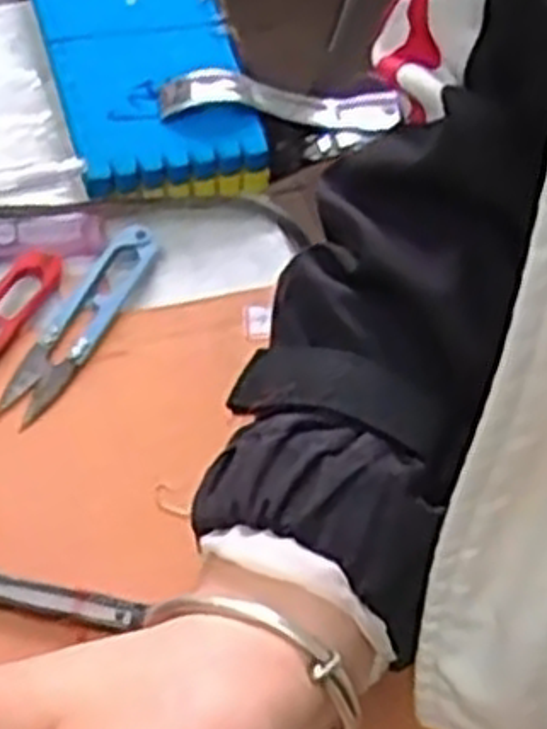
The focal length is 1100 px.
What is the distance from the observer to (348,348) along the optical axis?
318 millimetres

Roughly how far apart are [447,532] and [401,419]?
0.148 ft

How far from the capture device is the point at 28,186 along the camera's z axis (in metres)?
0.462

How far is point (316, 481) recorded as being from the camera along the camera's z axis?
281mm

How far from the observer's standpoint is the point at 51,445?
0.410 metres

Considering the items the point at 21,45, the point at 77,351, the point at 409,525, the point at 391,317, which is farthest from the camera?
the point at 21,45

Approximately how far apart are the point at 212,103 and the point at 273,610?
0.284m

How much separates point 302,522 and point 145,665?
0.182ft

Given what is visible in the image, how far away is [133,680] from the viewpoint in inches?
9.35

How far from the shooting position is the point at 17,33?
542 millimetres

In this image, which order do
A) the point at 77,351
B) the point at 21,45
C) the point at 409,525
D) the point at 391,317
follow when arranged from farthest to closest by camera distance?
1. the point at 21,45
2. the point at 77,351
3. the point at 391,317
4. the point at 409,525

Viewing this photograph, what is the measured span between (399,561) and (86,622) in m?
0.136

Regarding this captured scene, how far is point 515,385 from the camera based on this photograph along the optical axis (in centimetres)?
23.3

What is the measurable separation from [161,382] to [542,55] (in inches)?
7.37

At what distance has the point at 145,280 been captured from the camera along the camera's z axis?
1.500 ft

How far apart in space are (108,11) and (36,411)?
8.18 inches

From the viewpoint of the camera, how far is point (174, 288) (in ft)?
1.509

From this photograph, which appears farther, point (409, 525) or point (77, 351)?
point (77, 351)

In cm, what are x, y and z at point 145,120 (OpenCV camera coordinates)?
(-5.6, -10.4, 48.3)

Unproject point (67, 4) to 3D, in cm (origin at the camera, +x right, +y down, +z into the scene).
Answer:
(-9.6, -16.4, 51.9)

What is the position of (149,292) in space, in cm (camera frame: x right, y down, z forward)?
(-5.2, -2.9, 45.6)

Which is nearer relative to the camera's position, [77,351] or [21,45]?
[77,351]
